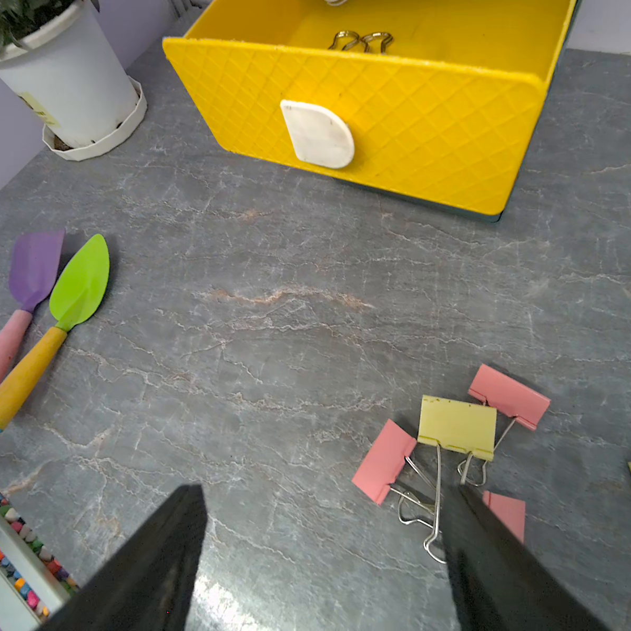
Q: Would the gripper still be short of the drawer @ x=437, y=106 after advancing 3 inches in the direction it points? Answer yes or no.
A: Yes
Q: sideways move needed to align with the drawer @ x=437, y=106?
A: Right: 4.7 centimeters
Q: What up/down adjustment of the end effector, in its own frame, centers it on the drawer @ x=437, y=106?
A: Up: 9.2 centimeters
